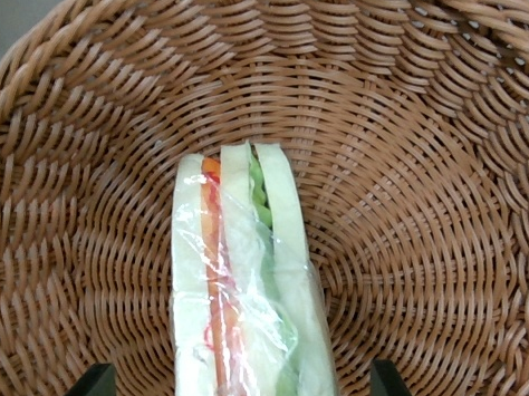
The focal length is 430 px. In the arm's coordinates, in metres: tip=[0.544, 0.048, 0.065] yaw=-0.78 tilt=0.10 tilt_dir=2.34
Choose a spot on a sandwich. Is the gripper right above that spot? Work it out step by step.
Sandwich: at (247, 316)
Going straight down, the gripper lands at: (240, 348)
Offset right in the picture ≈ 0.006 m
Offset up in the picture ≈ 0.020 m
Picture right, in the arm's axes = (cos(yaw), sin(yaw)) = (cos(-0.78), sin(-0.78)) = (0.711, -0.703)
Picture up, in the arm's axes = (-sin(yaw), cos(yaw)) = (0.703, 0.711)
Move = offset right × picture right + offset up × picture up = 0.006 × (0.711, -0.703) + 0.020 × (0.703, 0.711) = (0.018, 0.010) m
Target = tip + move = (0.544, 0.048) + (0.018, 0.010) = (0.562, 0.058) m
Distance to move = √(0.018² + 0.010²) = 0.021 m
Lined up (within 0.02 m)? 0.021 ≥ 0.02, so no
